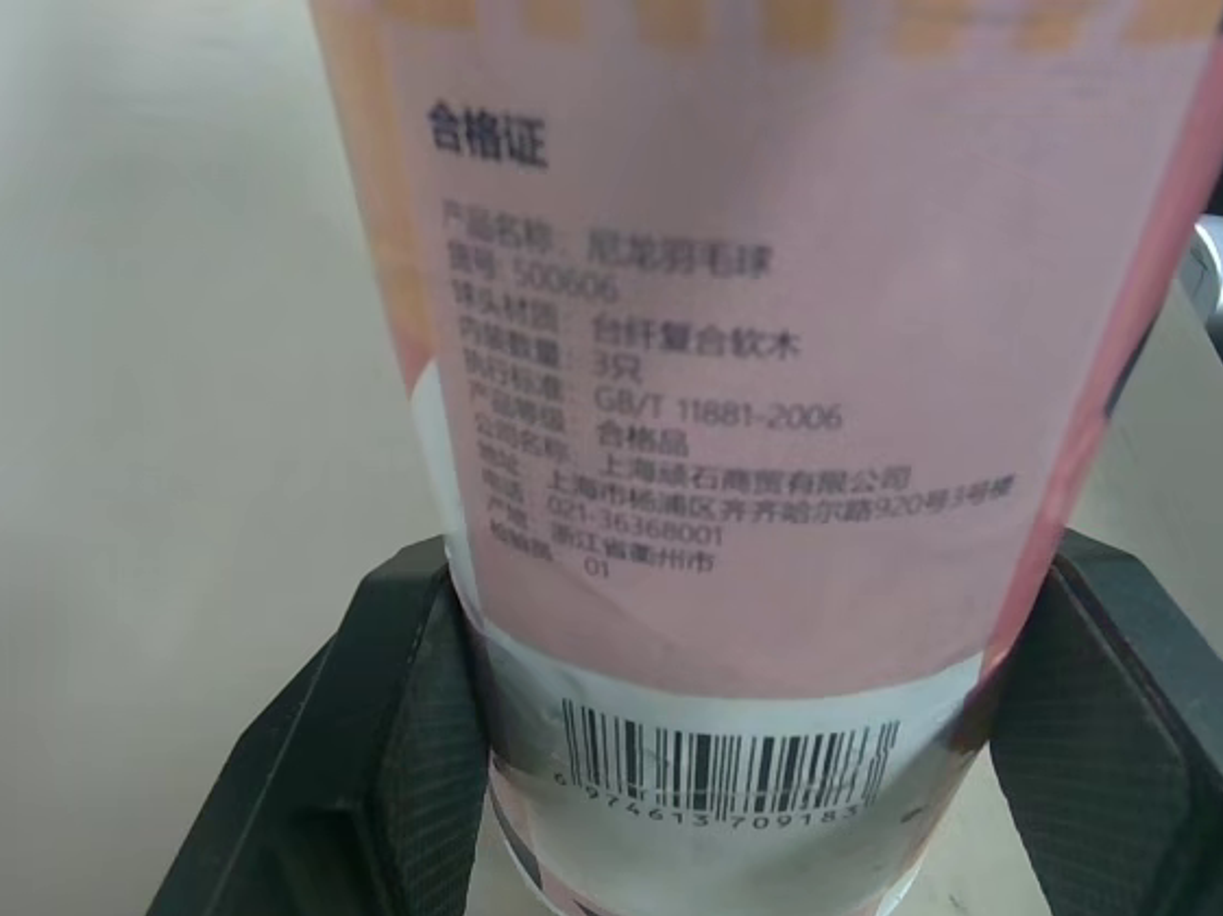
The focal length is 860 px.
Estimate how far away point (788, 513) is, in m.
0.054
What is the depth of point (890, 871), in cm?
8.0
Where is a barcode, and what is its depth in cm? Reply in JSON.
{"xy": [720, 775], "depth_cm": 6.5}
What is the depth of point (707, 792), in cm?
6.6
